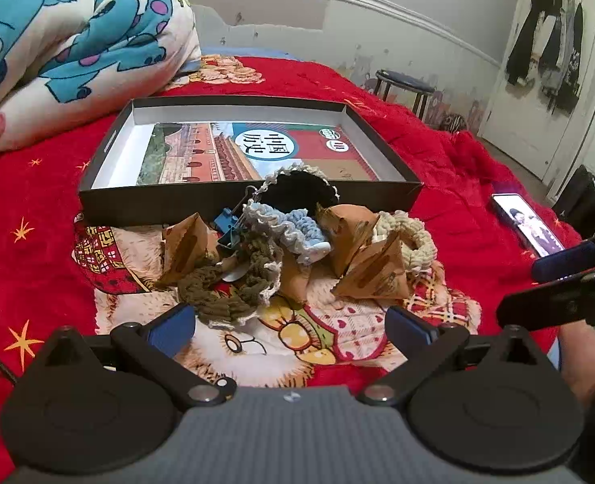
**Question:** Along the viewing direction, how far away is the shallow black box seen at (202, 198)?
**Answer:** 9.1 inches.

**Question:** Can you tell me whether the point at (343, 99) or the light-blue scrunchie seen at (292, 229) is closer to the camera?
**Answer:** The light-blue scrunchie seen at (292, 229).

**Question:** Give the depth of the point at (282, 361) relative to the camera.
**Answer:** 6.2 inches.

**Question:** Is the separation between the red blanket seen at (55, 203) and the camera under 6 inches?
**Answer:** No.

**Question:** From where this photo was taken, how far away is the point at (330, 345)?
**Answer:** 7.2 inches.

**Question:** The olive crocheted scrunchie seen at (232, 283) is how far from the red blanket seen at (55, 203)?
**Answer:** 8.0 inches.

